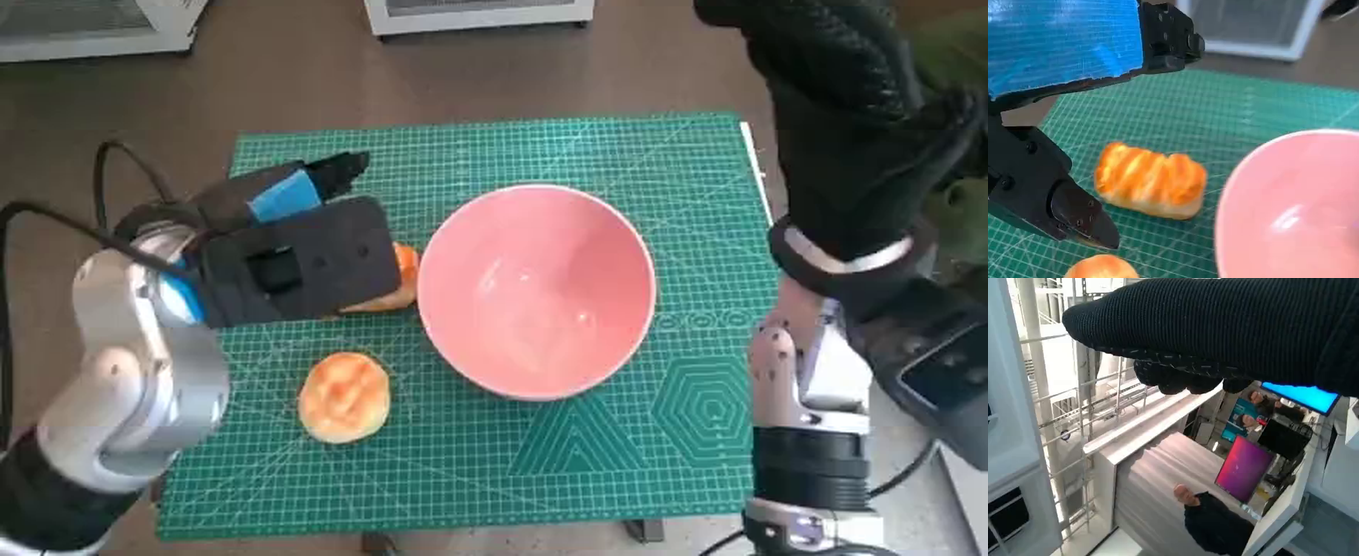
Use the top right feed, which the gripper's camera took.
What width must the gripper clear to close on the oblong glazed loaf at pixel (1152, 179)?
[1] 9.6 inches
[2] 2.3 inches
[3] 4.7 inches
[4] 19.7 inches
2

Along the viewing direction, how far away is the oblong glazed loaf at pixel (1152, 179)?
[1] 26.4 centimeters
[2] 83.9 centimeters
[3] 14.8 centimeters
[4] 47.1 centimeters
1

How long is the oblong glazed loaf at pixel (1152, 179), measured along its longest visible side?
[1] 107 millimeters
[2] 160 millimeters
1

